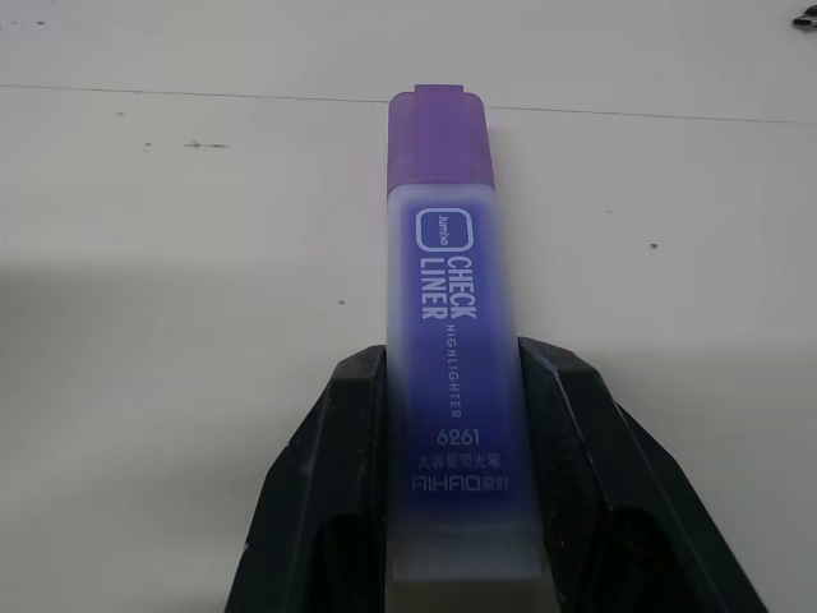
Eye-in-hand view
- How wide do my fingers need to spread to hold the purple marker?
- I'd estimate 2.3 cm.
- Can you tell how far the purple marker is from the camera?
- 7.8 cm or so.
